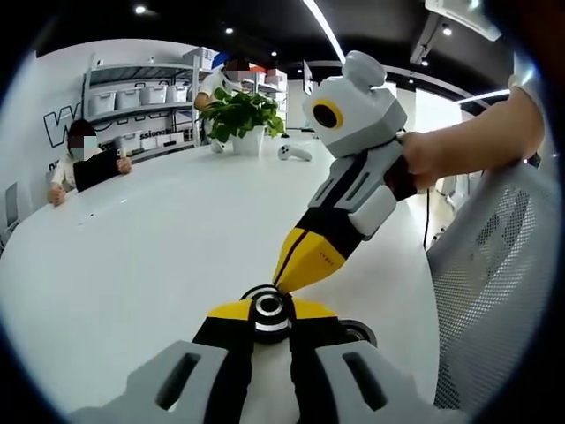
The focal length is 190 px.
Looking through the camera, the small metal wheel @ (271, 319) is about 5 inches away.
Taking depth into account, the small metal wheel @ (271, 319) and point (340, 81) are 7 inches apart.
For point (212, 323) versus point (324, 91), the deeper object is point (324, 91).
